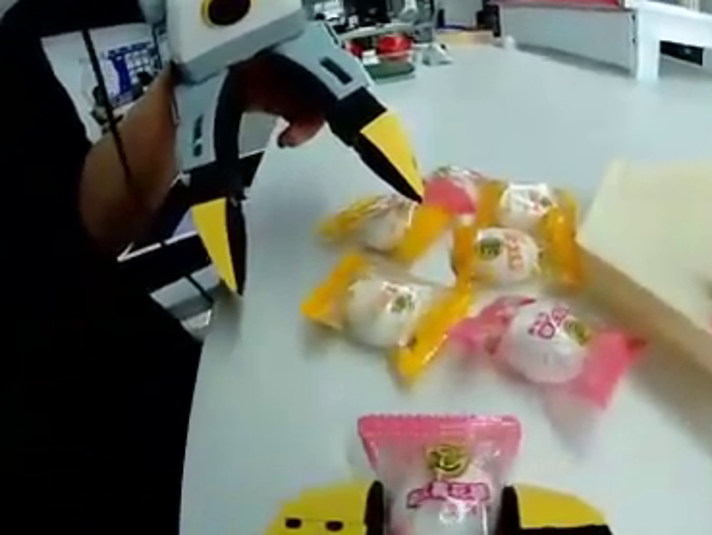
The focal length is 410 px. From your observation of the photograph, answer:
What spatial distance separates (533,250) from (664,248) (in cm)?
8.3

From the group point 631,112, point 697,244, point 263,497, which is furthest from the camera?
point 631,112

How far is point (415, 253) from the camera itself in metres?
0.220

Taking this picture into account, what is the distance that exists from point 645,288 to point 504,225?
0.326 ft

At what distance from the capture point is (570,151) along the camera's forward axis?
0.313 metres

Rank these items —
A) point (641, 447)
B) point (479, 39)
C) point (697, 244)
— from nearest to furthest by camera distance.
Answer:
point (641, 447), point (697, 244), point (479, 39)

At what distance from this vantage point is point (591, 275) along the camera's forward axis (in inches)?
6.17

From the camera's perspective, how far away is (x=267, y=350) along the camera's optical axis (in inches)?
7.59

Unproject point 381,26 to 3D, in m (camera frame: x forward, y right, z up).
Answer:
(5.153, 0.194, 3.468)

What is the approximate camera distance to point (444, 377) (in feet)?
0.509

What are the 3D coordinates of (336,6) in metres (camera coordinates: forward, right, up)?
(5.097, -0.474, 3.775)

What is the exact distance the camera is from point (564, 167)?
28.7 centimetres

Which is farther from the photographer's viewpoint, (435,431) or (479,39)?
(479,39)

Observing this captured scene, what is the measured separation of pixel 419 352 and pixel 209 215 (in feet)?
0.393

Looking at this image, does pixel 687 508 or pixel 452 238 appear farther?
pixel 452 238

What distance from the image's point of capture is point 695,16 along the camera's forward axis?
48.9cm

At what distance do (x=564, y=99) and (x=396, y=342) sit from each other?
0.471m

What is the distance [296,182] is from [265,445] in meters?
0.257

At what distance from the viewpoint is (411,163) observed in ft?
0.656

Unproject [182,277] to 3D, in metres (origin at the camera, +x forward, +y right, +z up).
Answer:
(0.493, -0.226, -0.010)

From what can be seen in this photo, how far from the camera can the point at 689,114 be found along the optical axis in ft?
1.249

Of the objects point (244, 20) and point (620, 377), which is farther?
point (244, 20)

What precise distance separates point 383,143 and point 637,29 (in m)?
0.702
